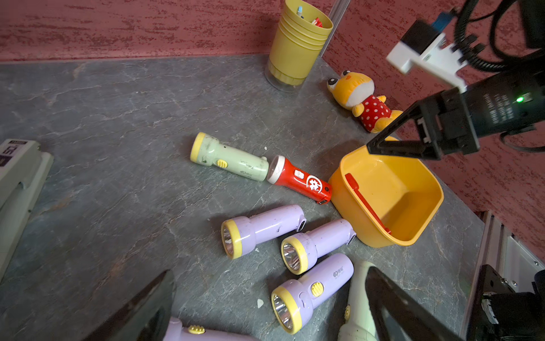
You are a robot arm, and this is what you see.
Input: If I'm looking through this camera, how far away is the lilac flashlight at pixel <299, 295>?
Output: About 21.8 cm from the camera.
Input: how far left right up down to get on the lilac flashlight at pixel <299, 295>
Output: That's 3.4 cm right and 13.0 cm down.
